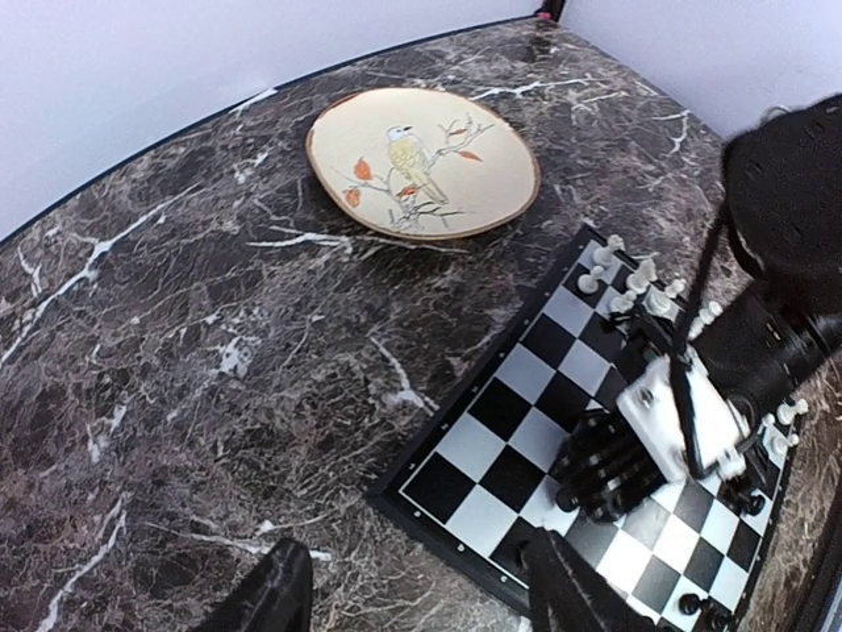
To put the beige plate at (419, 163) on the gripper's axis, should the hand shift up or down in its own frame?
Up.
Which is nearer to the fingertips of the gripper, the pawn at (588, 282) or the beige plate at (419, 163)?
The pawn.
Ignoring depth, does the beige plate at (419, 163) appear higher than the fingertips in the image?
Yes.
